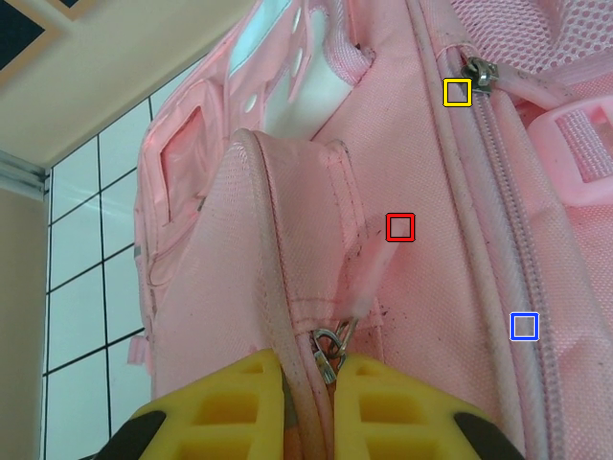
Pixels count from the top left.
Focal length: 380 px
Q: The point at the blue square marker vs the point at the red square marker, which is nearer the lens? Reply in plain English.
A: The point at the blue square marker sits closer.
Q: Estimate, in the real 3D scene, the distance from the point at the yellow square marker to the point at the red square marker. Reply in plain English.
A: Around 1.8 inches.
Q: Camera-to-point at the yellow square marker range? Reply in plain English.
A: The point at the yellow square marker sits about 4.4 inches away.
